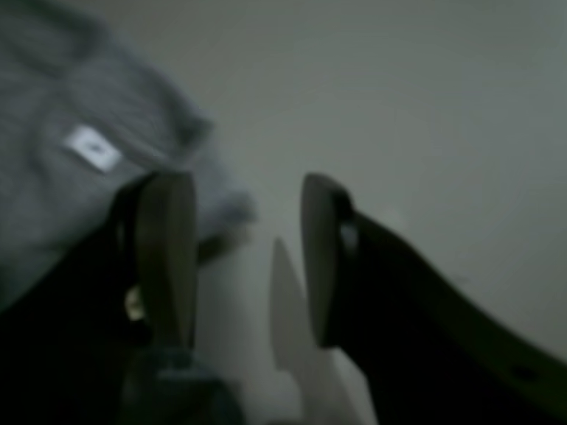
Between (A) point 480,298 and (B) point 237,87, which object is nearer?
(A) point 480,298

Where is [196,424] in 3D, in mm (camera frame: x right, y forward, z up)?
(-34, 151, -83)

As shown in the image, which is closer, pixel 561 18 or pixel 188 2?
pixel 561 18

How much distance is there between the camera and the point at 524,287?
12.9 centimetres

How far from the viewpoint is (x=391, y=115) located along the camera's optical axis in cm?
14.6

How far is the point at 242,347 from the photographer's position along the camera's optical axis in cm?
15.3

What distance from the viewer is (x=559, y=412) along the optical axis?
0.154ft

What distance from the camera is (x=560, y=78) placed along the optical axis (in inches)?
5.22

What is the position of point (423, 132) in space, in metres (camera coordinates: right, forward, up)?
(0.047, 0.143, 0.027)

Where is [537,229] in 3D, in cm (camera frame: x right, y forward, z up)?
(7.7, 13.0, -0.5)

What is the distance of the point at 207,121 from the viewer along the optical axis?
0.549ft

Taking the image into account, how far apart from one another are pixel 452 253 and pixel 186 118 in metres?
0.113

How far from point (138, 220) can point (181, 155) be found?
0.086 m

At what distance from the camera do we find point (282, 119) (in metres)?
0.158

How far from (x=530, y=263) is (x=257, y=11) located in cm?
13.4

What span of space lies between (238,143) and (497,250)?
9.8 centimetres

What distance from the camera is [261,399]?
14.9 cm

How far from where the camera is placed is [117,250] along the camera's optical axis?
81mm

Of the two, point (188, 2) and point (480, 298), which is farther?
point (188, 2)

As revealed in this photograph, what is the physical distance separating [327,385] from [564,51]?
13.1 centimetres
